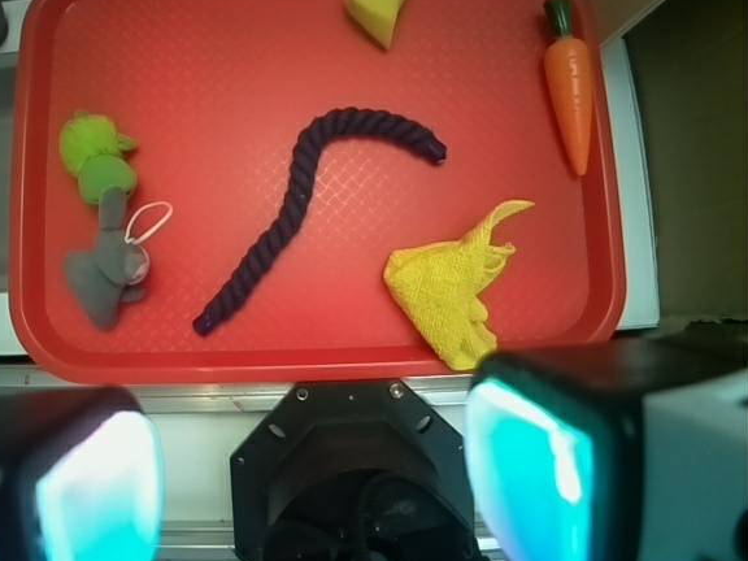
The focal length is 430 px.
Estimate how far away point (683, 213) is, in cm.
27.5
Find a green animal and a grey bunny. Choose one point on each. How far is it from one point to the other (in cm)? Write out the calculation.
Green animal: pixel (98, 160), depth ≈ 26.0 cm
Grey bunny: pixel (104, 270), depth ≈ 25.6 cm
Offset in the image plane ≈ 6.9 cm
Depth offset = 26.0 − 25.6 = 0.4 cm
Straight-line distance = √(offset in the image plane² + depth offset²) = √(6.9² + 0.4²) = 6.9 cm
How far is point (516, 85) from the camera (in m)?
0.30
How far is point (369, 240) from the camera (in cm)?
28.7
